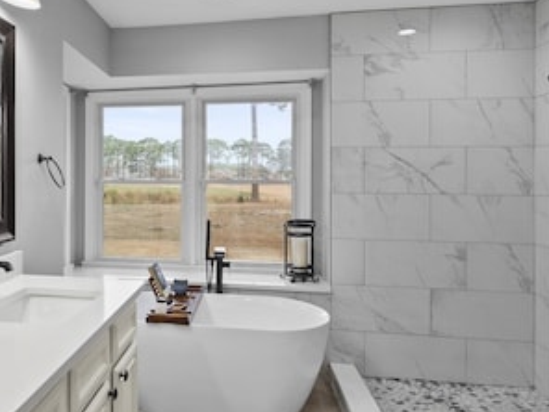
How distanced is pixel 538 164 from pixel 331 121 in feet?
4.02

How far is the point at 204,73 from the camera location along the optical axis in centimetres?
355

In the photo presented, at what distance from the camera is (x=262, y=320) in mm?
3415

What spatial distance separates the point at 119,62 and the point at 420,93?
2002 mm

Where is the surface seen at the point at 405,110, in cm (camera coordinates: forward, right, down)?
(359, 78, -61)

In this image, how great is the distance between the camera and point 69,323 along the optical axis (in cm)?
131

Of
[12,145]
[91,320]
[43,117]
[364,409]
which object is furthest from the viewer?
[364,409]

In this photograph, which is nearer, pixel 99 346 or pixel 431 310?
pixel 99 346

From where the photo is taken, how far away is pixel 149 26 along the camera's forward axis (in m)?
3.49

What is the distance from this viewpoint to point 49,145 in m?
2.35

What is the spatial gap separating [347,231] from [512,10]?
165cm

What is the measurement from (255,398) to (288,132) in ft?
6.77

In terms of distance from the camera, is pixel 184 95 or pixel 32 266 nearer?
pixel 32 266

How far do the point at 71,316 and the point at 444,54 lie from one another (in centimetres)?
296

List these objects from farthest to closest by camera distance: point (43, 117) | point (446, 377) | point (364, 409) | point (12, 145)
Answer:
point (446, 377) > point (364, 409) > point (43, 117) > point (12, 145)

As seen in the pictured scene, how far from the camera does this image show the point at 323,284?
12.0 ft

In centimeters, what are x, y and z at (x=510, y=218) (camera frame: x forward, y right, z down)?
(360, 139, 8)

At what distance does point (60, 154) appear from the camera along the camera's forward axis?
8.27 ft

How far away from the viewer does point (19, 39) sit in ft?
6.58

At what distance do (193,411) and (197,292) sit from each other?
30.2 inches

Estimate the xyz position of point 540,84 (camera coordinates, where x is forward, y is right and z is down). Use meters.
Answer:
(3.57, 1.52, -0.72)

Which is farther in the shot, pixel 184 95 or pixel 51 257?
pixel 184 95

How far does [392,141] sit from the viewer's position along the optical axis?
359 centimetres
